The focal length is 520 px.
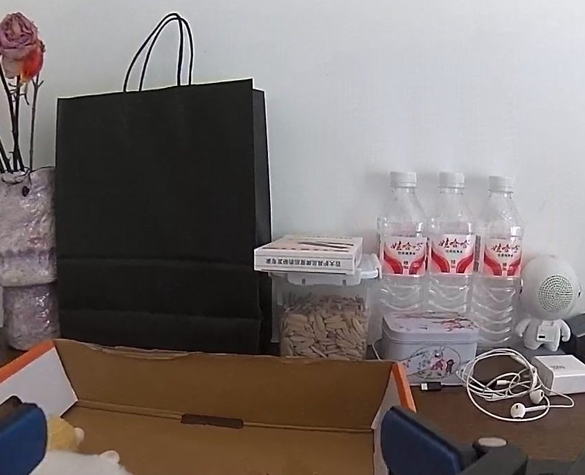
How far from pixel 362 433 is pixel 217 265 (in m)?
0.24

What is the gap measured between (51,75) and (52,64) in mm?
16

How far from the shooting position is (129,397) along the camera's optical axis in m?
0.45

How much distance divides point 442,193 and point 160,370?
1.281 ft

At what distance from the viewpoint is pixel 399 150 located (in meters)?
0.64

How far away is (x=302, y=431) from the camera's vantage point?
433 mm

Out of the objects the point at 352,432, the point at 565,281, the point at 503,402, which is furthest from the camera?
the point at 565,281

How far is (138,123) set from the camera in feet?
1.83

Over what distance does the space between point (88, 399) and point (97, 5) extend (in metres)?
0.53

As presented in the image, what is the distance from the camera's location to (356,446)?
1.331ft

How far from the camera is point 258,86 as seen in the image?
641 mm

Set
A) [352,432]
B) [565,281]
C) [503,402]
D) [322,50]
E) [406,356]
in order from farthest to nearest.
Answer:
[322,50] > [565,281] > [406,356] > [503,402] > [352,432]

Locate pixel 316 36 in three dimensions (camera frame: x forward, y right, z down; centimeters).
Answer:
(62.6, 3.6, -25.8)

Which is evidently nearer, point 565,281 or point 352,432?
point 352,432

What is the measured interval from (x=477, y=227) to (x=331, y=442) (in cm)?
33.1

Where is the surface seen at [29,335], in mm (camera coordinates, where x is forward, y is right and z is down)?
(601, -341, 125)

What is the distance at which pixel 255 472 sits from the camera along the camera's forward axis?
369 millimetres

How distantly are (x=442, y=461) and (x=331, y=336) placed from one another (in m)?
0.46

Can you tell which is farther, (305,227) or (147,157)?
(305,227)

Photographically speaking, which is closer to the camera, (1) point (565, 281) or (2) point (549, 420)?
(2) point (549, 420)

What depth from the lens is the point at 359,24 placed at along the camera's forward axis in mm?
619

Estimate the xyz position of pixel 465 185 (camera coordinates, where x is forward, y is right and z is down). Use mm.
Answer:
(621, 218, -67)

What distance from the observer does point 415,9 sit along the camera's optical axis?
24.05 inches
